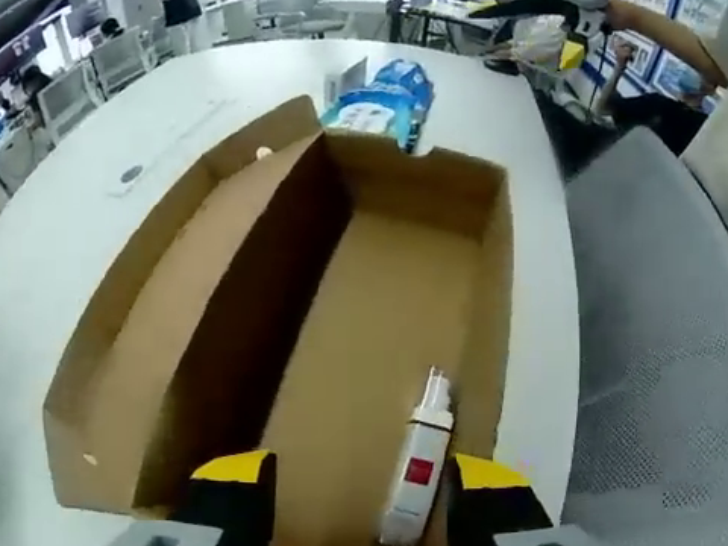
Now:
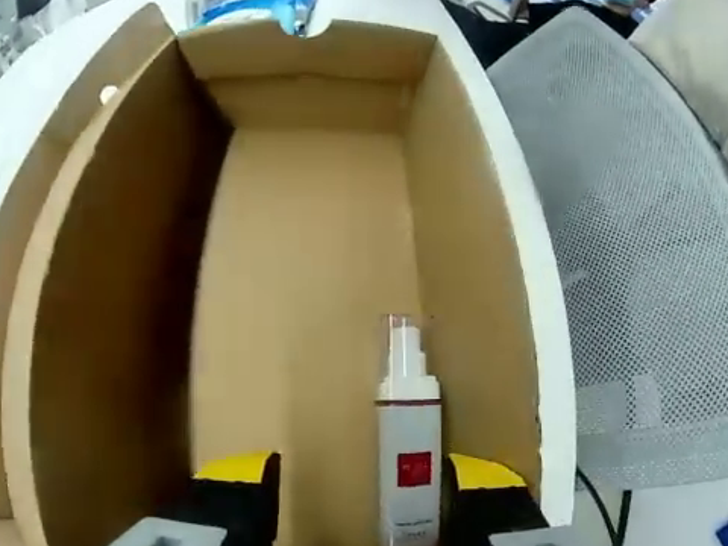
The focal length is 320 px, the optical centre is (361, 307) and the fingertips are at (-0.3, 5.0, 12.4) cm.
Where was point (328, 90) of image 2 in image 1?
[426, 196]
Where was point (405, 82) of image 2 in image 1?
[485, 201]
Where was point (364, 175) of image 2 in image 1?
[444, 266]
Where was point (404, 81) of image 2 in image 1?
[484, 199]
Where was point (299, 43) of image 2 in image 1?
[409, 160]
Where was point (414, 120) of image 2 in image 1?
[486, 233]
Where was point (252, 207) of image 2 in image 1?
[358, 270]
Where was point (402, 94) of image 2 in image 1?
[482, 210]
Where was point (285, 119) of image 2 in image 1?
[393, 209]
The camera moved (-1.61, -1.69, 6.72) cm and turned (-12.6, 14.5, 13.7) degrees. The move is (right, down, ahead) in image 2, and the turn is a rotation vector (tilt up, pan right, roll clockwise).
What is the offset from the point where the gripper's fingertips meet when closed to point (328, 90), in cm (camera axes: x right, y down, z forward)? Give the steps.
Match in image 1: (426, 196)
Lens distortion: too large to triangulate
Depth ~ 16.8 cm
Right of the camera ~ -2.1 cm
Down from the camera ~ -13.8 cm
Offset = (right, down, depth) - fingertips = (-2.1, -13.8, 16.8) - (-0.3, 5.0, 12.4) = (-1.8, -18.8, 4.4) cm
Between the fingers? no
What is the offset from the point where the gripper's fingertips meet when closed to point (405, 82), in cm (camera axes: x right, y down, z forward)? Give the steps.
Match in image 1: (485, 201)
Lens distortion: significant, but it mostly cancels in the depth
With the camera's turn undone = (485, 201) rotated by (12.6, -14.5, -13.7) degrees = (369, 105)
Parallax in x = 369 - 405 = -36 px
Pixels from centre = 369 - 361 = 8 px
Depth = (focal length * move right - pixels from centre * move ahead) / parallax = (320 * (-1.61) - 8 * 6.72) / (-36) = (-515.2 - 53.76) / (-36) = -568.96 / (-36) = 15.8 cm
Right of the camera ~ 2.7 cm
Down from the camera ~ -13.7 cm
Offset = (right, down, depth) - fingertips = (2.7, -13.7, 15.8) - (-0.3, 5.0, 12.4) = (3.0, -18.7, 3.4) cm
Between the fingers? no
